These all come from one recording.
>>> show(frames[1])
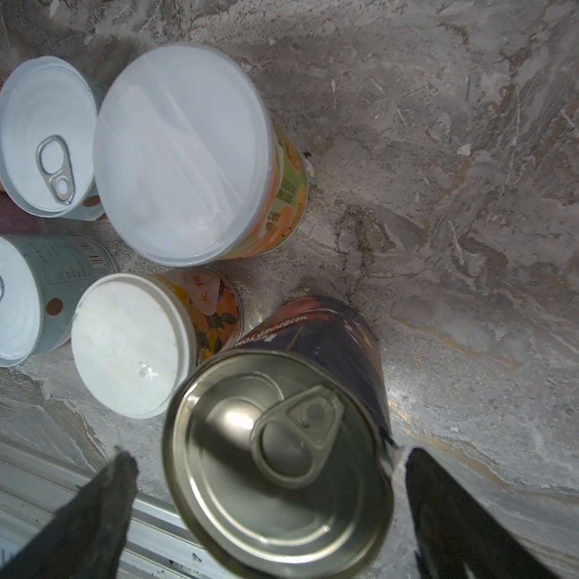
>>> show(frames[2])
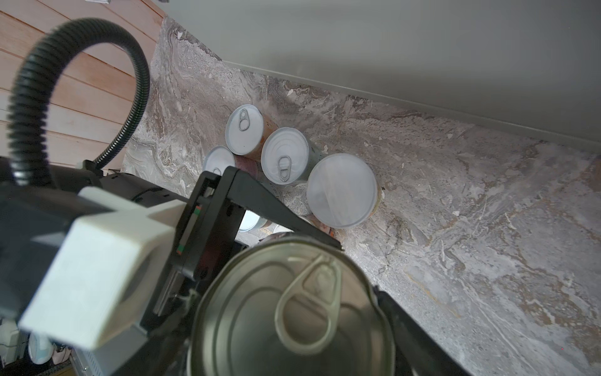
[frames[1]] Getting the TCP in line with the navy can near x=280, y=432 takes 5 millimeters right and 7 millimeters up.
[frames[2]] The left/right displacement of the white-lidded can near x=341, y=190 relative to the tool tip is 62 millimeters right.
